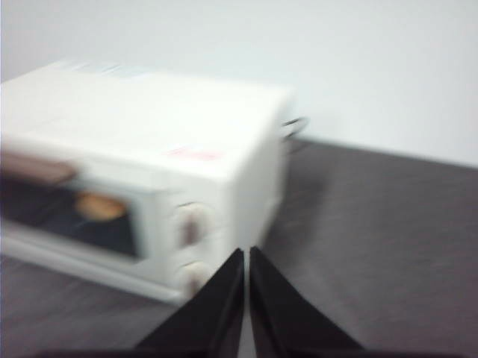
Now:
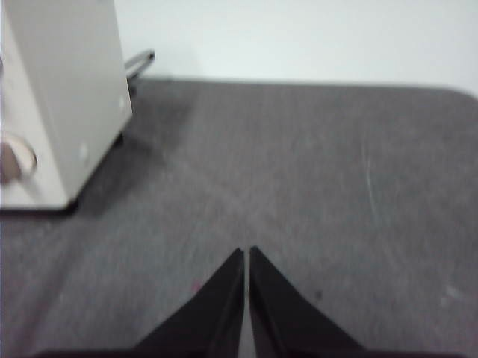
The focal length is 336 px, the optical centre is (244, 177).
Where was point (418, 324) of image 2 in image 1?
out of view
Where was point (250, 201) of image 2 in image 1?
[382, 330]
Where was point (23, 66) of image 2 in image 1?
[233, 233]
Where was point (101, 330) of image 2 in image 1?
out of view
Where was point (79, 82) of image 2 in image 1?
[258, 214]
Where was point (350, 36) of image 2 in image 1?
out of view
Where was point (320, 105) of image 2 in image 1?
[465, 206]
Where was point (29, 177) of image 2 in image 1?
hidden
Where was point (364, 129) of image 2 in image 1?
out of view
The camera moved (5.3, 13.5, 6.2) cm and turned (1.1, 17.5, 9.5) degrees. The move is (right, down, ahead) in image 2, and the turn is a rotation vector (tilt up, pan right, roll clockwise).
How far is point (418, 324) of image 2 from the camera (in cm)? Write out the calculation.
In image 1: out of view, so can't triangulate
Depth by eye ≈ 22.9 cm
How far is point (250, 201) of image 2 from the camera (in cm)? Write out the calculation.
In image 1: (382, 330)
Lens distortion: small
With the camera's turn undone = (382, 330) rotated by (-1.1, -17.5, -9.5) degrees = (295, 310)
Shift in y = 310 - 201 = 109 px
Pixels from centre = 310 - 177 = 133 px
Depth = (focal length × move down - pixels from centre × move ahead) / shift = (336 × 13.5 - 133 × 6.2) / 109 = (4536 - 824.6) / 109 = 3711.4 / 109 = 34.0 cm
